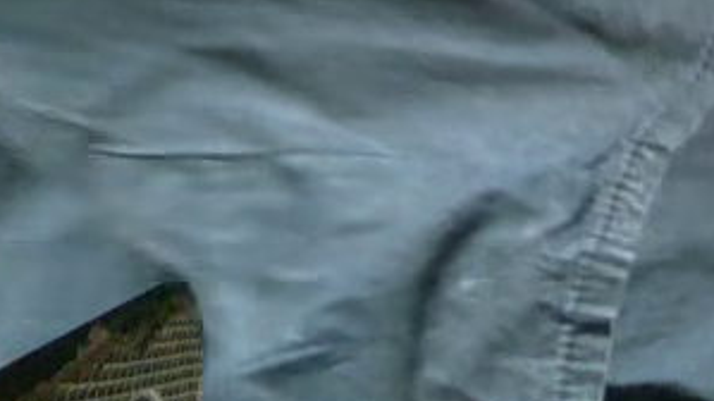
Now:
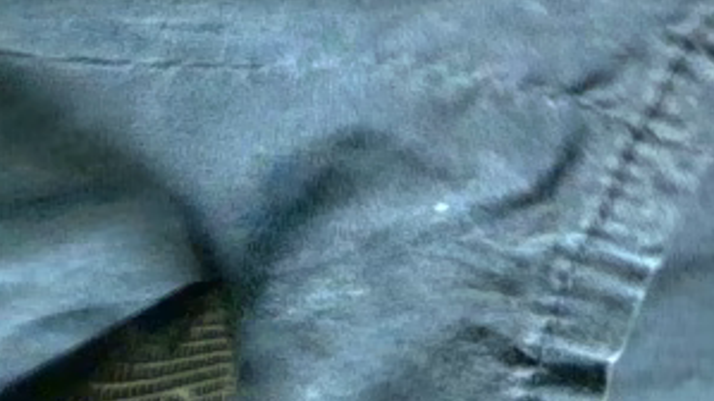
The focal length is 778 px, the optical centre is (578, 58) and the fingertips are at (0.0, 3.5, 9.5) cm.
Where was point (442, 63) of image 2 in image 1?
[534, 156]
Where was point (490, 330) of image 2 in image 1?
[549, 304]
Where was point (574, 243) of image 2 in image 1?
[592, 246]
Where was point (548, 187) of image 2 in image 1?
[578, 217]
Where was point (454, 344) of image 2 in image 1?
[530, 315]
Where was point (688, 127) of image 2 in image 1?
[642, 181]
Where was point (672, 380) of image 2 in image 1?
[648, 340]
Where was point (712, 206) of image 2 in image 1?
[657, 230]
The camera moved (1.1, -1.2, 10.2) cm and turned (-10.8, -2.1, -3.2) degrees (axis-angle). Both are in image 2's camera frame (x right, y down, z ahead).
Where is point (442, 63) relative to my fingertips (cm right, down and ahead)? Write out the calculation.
Match in image 1: (534, 156)
Lens distortion: small
Without the rotation = (534, 156) rotated by (10.8, 2.1, 3.2) degrees = (562, 7)
Shift in x = 562 - 442 = 120 px
Pixels from centre = 562 - 578 = -16 px
Depth = (focal length * move right - pixels from centre * move ahead) / shift = (778 * 1.1 - (-16) * 10.2) / 120 = (855.8 - (-163.2)) / 120 = 1019 / 120 = 8.5 cm
Right of the camera = (x - centre x) * depth / focal length = (442 - 578) * 8.5 / 778 = -1.5 cm
Down from the camera = (y - centre y) * depth / focal length = (63 - 58) * 8.5 / 778 = 0.1 cm
Offset = (right, down, depth) - fingertips = (-1.5, 0.1, 8.5) - (0.0, 3.5, 9.5) = (-1.5, -3.4, -1.0) cm
Between the fingers? no
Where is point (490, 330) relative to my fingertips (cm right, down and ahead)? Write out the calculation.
Match in image 1: (549, 304)
Lens distortion: small
Without the rotation = (549, 304) rotated by (10.8, 2.1, 3.2) degrees = (569, 149)
Shift in y = 149 - 330 = -181 px
Pixels from centre = 149 - 58 = 91 px
Depth = (focal length * move down - pixels from centre * move ahead) / shift = (778 * (-1.2) - 91 * 10.2) / (-181) = (-933.6 - 928.2) / (-181) = -1861.8 / (-181) = 10.3 cm
Right of the camera = (x - centre x) * depth / focal length = (490 - 578) * 10.3 / 778 = -1.2 cm
Down from the camera = (y - centre y) * depth / focal length = (330 - 58) * 10.3 / 778 = 3.6 cm
Offset = (right, down, depth) - fingertips = (-1.2, 3.6, 10.3) - (0.0, 3.5, 9.5) = (-1.2, 0.1, 0.8) cm
Between the fingers? maybe
